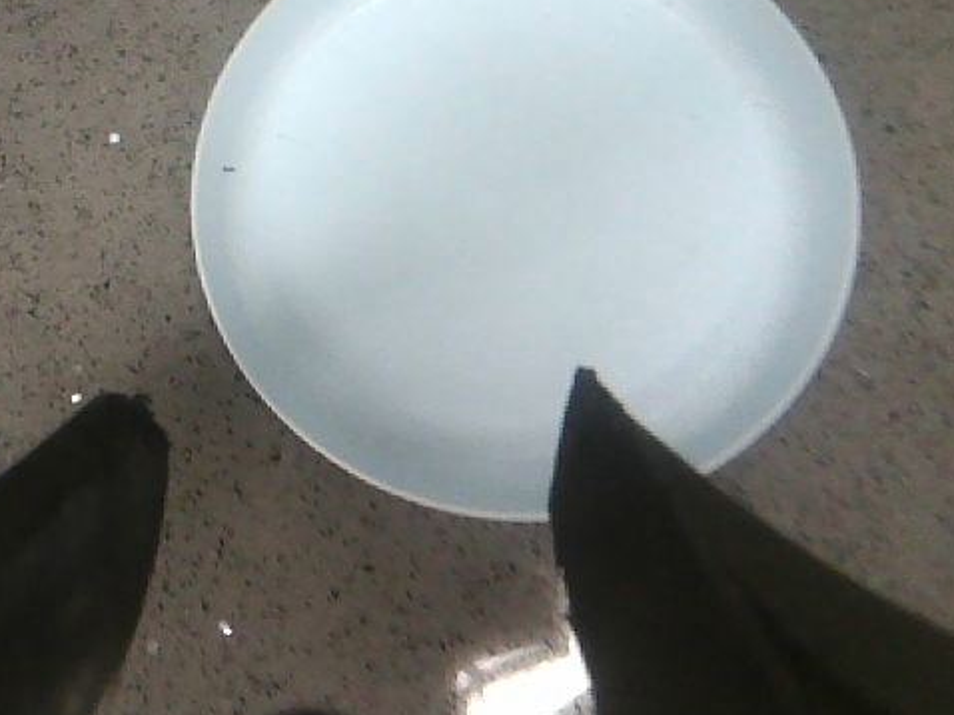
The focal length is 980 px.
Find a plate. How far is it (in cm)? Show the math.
Position in the image: (521, 142)
Opposite edges: (205, 294), (838, 111)
Span in pixels = sqrt((838 - 205)^2 + (294 - 111)^2) = 659 px
True span ≈ 18.4 cm
Depth = focal length * true span / span in pixels = 980 * 18.4 / 659 = 27.4 cm
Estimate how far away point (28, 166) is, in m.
0.300
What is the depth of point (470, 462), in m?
0.265
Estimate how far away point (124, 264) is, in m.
0.291
